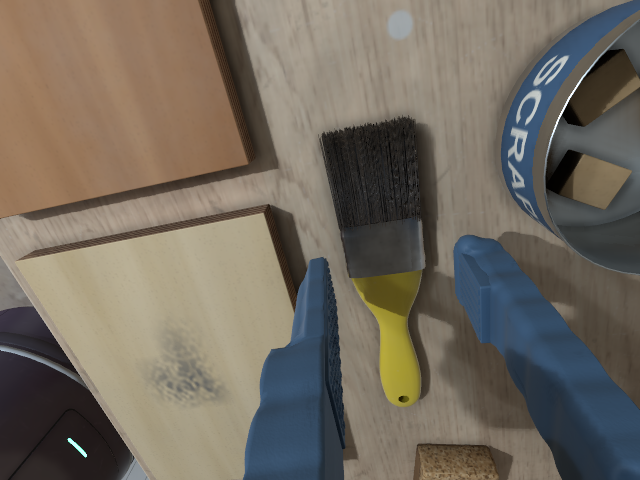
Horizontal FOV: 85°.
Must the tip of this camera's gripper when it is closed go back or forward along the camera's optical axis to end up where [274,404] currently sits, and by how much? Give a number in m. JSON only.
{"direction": "back", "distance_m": 0.095}

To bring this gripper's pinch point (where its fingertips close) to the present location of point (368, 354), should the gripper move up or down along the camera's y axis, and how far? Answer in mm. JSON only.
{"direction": "down", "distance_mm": 66}

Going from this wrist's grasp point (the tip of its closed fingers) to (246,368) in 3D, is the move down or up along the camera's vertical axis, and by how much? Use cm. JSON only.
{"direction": "down", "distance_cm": 7.3}

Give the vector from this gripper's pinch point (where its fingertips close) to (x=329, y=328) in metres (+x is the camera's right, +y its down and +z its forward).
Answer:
(-0.004, 0.011, -0.062)

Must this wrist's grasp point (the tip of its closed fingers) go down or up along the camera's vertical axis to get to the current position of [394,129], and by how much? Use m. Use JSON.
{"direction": "up", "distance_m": 0.087}

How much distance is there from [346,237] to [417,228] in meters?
0.04

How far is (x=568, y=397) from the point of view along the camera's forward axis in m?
0.09

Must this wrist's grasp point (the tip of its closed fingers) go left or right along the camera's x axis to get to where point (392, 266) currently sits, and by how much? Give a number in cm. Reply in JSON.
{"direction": "right", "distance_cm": 3.9}

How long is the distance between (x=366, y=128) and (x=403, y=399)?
21.3 centimetres

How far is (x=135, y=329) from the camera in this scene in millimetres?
257

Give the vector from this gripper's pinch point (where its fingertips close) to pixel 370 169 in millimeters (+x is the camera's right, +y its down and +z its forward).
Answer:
(22, -66, 0)

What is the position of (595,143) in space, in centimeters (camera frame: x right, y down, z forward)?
(15.7, -5.5, 20.0)

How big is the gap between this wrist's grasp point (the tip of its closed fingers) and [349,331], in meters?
0.08

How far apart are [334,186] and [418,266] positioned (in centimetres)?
7.5

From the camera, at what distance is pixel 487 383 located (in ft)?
0.93

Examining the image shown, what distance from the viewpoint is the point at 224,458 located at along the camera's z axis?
0.31 metres

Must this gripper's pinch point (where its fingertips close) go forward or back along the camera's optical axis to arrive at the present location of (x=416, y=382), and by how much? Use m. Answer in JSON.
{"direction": "forward", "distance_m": 0.066}

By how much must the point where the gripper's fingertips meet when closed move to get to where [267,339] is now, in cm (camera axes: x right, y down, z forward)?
(-4.6, 4.7, 5.2)

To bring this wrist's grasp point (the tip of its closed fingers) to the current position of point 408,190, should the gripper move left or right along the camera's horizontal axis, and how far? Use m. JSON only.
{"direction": "right", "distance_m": 0.045}

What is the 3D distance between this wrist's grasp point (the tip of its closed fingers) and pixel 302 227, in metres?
0.05
